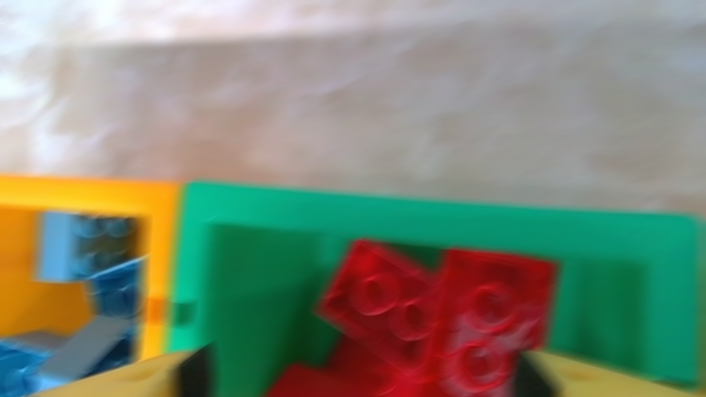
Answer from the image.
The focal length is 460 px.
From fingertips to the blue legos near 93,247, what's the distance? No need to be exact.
~159 mm.
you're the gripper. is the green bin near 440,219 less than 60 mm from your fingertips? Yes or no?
Yes.
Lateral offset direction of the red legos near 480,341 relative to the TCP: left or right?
Right.
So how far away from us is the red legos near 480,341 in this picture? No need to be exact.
~127 mm.
